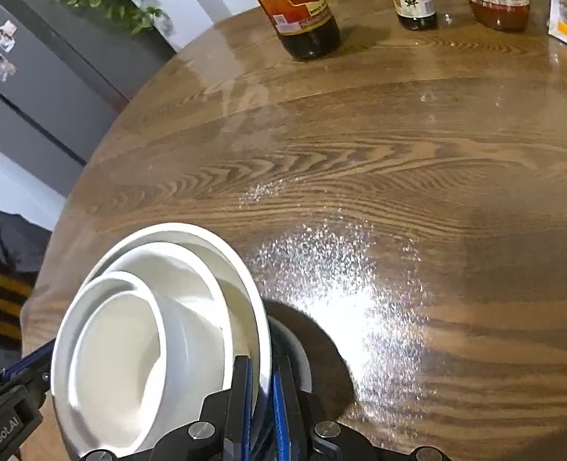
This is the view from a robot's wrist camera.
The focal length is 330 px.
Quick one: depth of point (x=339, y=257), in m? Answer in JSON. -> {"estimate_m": 0.196}
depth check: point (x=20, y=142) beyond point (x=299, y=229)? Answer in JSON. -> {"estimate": true}
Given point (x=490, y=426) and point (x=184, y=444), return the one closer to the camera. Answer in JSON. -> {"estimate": "point (x=184, y=444)"}
